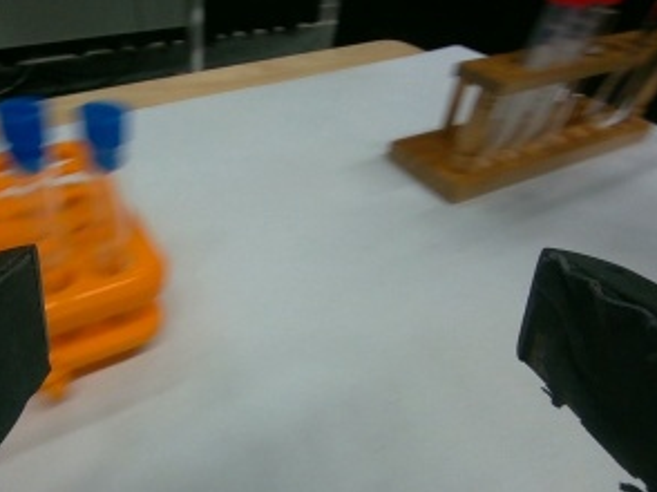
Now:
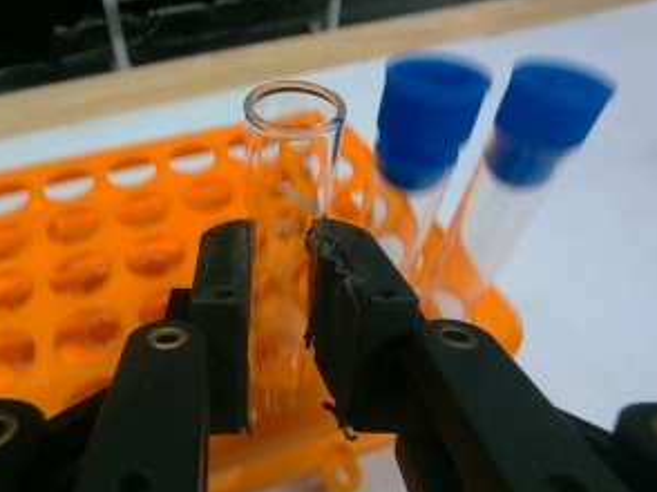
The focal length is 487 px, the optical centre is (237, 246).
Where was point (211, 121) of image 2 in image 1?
hidden
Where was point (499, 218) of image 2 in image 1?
[105, 191]
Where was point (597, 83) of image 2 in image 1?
[117, 111]
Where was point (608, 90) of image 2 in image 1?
[120, 114]
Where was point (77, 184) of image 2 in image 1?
out of view
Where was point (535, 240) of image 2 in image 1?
[247, 229]
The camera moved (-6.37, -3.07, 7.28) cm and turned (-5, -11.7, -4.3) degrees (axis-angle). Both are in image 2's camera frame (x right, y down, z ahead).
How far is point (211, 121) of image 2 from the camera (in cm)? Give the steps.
Same point in image 1: hidden, so can't triangulate
Depth ≈ 28.8 cm
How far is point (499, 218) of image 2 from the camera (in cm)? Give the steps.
Same point in image 1: (105, 191)
Lens distortion: small
Corrected for the turn = (105, 191) rotated by (5, 11.7, 4.3) degrees = (212, 144)
Disparity in x = 212 - 499 = -287 px
Pixels from centre = 212 - 237 = -25 px
Depth = (focal length * move right - pixels from centre * move ahead) / disparity = (487 * (-6.37) - (-25) * 7.28) / (-287) = (-3102.19 - (-182)) / (-287) = -2920.19 / (-287) = 10.2 cm
